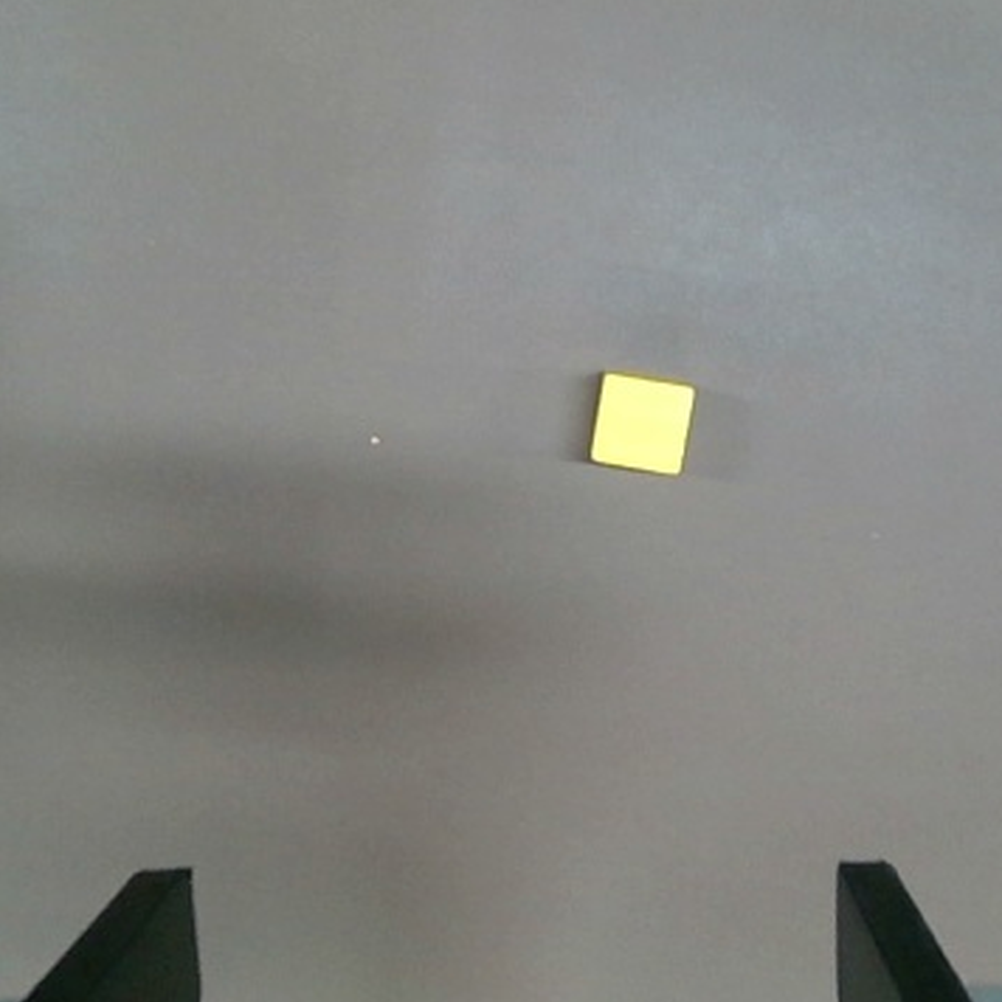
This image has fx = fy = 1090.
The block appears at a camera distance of 60 cm.
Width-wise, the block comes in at 6 cm.
